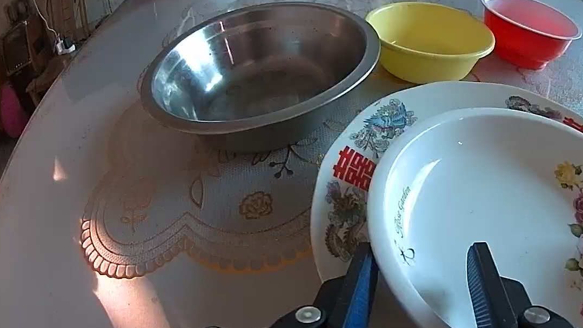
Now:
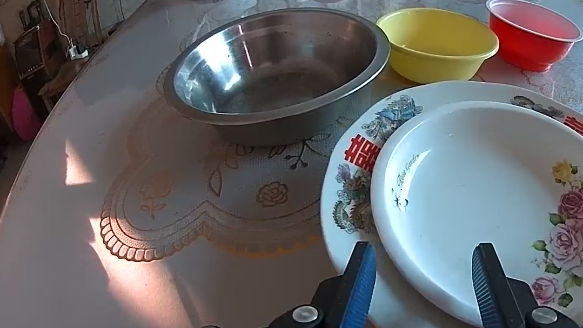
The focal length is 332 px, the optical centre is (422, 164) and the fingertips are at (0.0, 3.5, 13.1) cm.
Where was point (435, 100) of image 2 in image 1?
[431, 105]
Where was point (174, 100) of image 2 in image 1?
[152, 106]
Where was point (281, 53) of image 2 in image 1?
[265, 51]
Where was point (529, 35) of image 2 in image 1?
[526, 33]
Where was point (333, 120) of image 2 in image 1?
[320, 123]
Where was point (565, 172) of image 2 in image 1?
[569, 174]
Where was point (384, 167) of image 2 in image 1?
[382, 184]
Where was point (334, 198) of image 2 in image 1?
[325, 221]
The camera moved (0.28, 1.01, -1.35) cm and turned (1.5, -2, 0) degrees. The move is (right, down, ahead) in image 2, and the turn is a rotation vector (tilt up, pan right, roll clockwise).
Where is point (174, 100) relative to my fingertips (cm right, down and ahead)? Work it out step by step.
In image 1: (152, 106)
Lens distortion: large, but it mostly cancels out here
Without the rotation = (152, 106) rotated by (-1.5, 2, 0) degrees = (172, 116)
Parallax in y = 116 - 100 = 16 px
Pixels from centre = 116 - 164 = -48 px
Depth = (focal length × move down - pixels from centre × move ahead) / parallax = (332 × 1.01 - (-48) × (-1.35)) / 16 = (335.32 - 64.8) / 16 = 270.52 / 16 = 16.9 cm
Right of the camera ≈ -16.1 cm
Down from the camera ≈ -4.1 cm
Offset = (right, down, depth) - fingertips = (-16.1, -4.1, 16.9) - (0.0, 3.5, 13.1) = (-16.1, -7.6, 3.8) cm
Is that point where the fingertips would close? no
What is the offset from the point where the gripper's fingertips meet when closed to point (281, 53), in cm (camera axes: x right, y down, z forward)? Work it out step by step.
In image 1: (265, 51)
Lens distortion: too large to triangulate
Estimated depth ≈ 26.7 cm
Right of the camera ≈ -12.7 cm
Down from the camera ≈ -9.9 cm
Offset = (right, down, depth) - fingertips = (-12.7, -9.9, 26.7) - (0.0, 3.5, 13.1) = (-12.7, -13.4, 13.6) cm
Is that point where the fingertips would close? no
